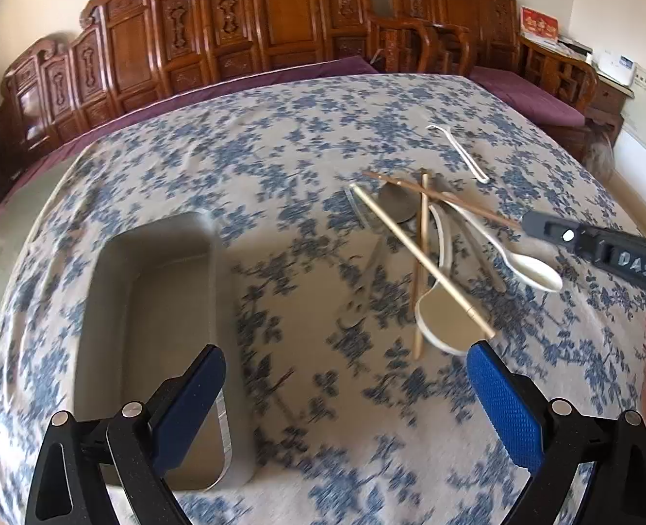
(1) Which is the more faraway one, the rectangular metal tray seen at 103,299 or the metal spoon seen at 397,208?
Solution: Farther: the metal spoon
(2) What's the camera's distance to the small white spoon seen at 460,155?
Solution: Somewhere near 35.6 cm.
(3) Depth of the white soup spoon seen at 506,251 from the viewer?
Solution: The camera is 24.3 cm from the white soup spoon seen at 506,251.
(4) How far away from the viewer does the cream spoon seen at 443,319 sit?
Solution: Estimated at 19.4 cm.
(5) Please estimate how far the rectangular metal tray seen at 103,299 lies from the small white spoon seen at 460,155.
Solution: The distance is about 44.3 cm.
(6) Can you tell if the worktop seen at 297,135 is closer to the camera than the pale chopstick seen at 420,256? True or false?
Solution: False.
